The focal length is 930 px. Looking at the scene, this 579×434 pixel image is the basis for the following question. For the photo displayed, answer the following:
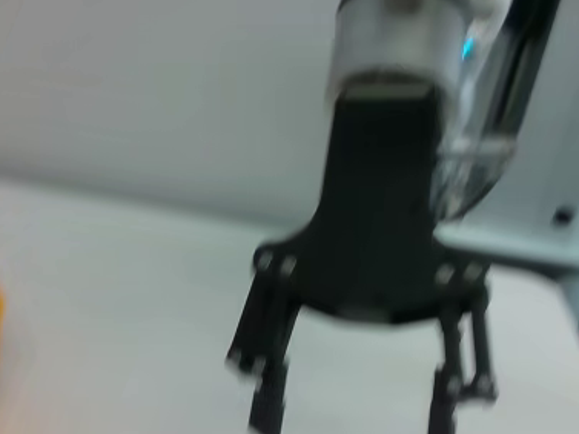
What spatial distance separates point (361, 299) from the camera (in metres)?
0.357

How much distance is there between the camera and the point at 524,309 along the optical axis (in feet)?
2.433

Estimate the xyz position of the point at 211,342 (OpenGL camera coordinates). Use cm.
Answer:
(-5.1, -8.3, -61.2)

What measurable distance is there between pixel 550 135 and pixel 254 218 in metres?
1.354

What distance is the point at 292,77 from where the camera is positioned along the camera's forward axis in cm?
77.3

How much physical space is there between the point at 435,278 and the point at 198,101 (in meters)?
0.460

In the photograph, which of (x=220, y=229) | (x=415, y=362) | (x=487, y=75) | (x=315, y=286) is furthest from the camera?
(x=487, y=75)

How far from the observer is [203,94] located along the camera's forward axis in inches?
30.76

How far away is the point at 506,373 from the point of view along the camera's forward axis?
64.6 cm

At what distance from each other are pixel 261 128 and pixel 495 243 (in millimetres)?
1384

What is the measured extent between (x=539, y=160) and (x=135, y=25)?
1.453 metres

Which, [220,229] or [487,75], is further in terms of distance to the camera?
[487,75]

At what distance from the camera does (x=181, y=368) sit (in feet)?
1.903

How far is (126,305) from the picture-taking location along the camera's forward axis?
0.635m

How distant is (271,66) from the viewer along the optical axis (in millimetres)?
770

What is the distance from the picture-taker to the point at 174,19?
759 millimetres

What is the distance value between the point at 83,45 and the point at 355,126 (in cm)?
45.1

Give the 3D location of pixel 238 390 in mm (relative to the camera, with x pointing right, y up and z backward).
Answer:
(-31, -106, -569)

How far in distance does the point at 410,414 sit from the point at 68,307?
0.234m

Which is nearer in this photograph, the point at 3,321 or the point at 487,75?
the point at 3,321

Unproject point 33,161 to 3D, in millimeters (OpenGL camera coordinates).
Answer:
(-224, 49, -808)

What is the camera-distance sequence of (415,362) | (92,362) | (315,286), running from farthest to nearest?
(415,362)
(92,362)
(315,286)
